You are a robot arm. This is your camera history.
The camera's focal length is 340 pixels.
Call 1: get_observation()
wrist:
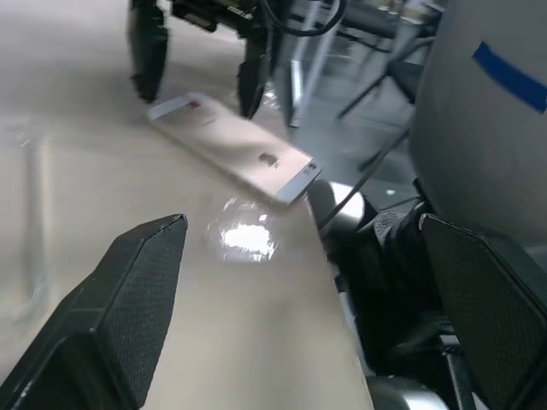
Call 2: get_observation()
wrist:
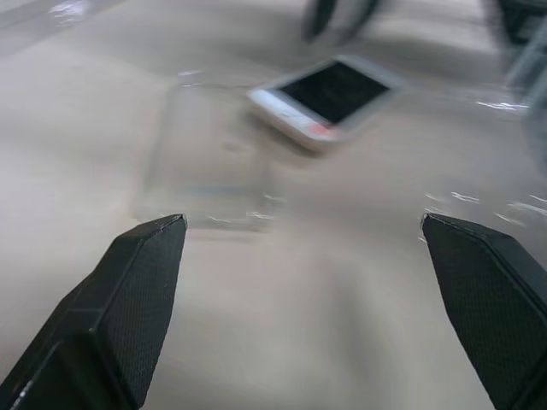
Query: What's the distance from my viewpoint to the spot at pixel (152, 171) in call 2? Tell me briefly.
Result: Approximately 0.161m.
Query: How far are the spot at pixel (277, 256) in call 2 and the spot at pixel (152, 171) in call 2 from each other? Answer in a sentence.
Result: That's roughly 0.074m.
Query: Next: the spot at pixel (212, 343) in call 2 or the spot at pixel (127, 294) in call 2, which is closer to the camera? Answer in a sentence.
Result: The spot at pixel (127, 294) in call 2 is closer.
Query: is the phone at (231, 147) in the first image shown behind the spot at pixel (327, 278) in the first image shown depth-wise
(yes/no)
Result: Yes.
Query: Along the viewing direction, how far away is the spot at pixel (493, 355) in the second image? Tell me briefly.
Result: 0.068m or so.
